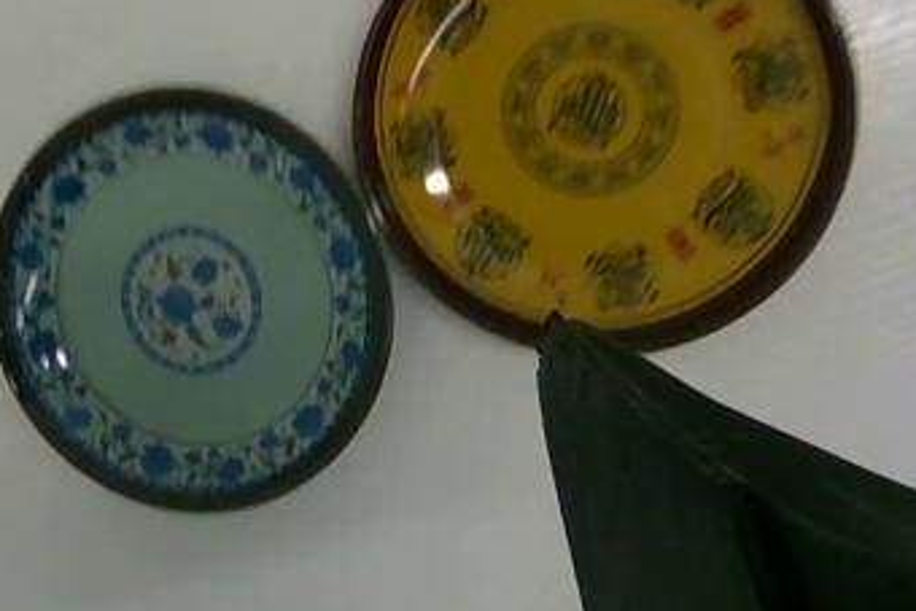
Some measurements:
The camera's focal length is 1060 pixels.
1. If the robot turns its camera a little to the left, does the blue-green patterned plate @ x=192, y=300 move toward the middle of the view?
Options: no | yes
yes
2. Which side edge of the frame is the yellow plate @ x=604, y=84 farthest from: left or right?
Options: left | right
left
